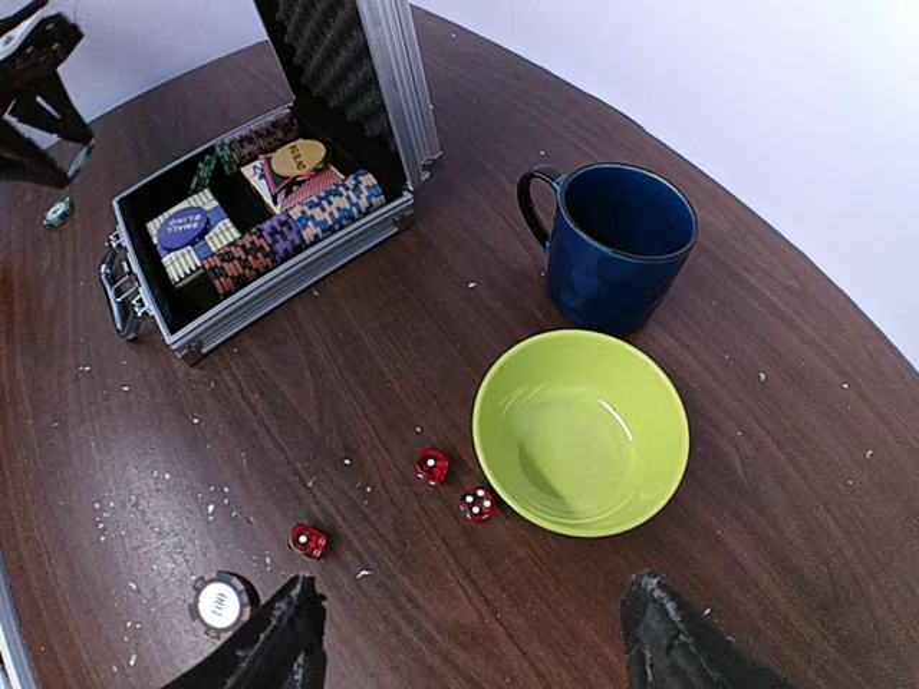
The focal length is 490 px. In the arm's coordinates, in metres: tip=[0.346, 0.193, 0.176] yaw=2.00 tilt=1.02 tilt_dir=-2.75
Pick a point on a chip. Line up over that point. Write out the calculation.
Chip: at (224, 602)
Where the gripper would land: (458, 623)
Gap right in the picture ≈ -0.130 m
Gap up in the picture ≈ 0.000 m
Picture right, in the arm's axes = (cos(yaw), sin(yaw)) = (cos(2.00), sin(2.00)) = (-0.416, 0.909)
Picture up, in the arm's axes = (-sin(yaw), cos(yaw)) = (-0.909, -0.416)
Move = gap right × picture right + gap up × picture up = -0.130 × (-0.416, 0.909) + 0.000 × (-0.909, -0.416) = (0.054, -0.118) m
Goal = tip + move = (0.346, 0.193) + (0.054, -0.118) = (0.400, 0.075) m
Length of the move = √(0.054² + (-0.118)²) = 0.130 m
Lined up already (within 0.02 m)? 0.130 ≥ 0.02, so no
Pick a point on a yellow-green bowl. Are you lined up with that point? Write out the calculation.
Yellow-green bowl: at (579, 419)
Where the gripper would land: (458, 623)
Gap right in the picture ≈ 0.070 m
Gap up in the picture ≈ 0.111 m
Picture right, in the arm's axes = (cos(yaw), sin(yaw)) = (cos(2.00), sin(2.00)) = (-0.416, 0.909)
Picture up, in the arm's axes = (-sin(yaw), cos(yaw)) = (-0.909, -0.416)
Move = gap right × picture right + gap up × picture up = 0.070 × (-0.416, 0.909) + 0.111 × (-0.909, -0.416) = (-0.130, 0.017) m
Goal = tip + move = (0.346, 0.193) + (-0.130, 0.017) = (0.216, 0.210) m
Length of the move = √((-0.130)² + 0.017²) = 0.131 m
Lined up (within 0.02 m)? 0.131 ≥ 0.02, so no
